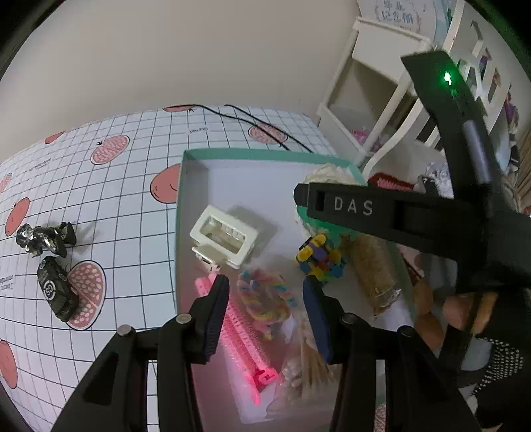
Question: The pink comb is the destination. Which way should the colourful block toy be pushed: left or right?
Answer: Left

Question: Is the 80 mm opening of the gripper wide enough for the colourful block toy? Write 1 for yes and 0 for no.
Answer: 1

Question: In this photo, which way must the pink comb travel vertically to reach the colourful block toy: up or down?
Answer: Up

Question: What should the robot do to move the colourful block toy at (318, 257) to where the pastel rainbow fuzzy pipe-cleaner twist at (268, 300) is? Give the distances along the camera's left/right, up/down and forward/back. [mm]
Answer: 41 mm left, then 29 mm down, then 22 mm back

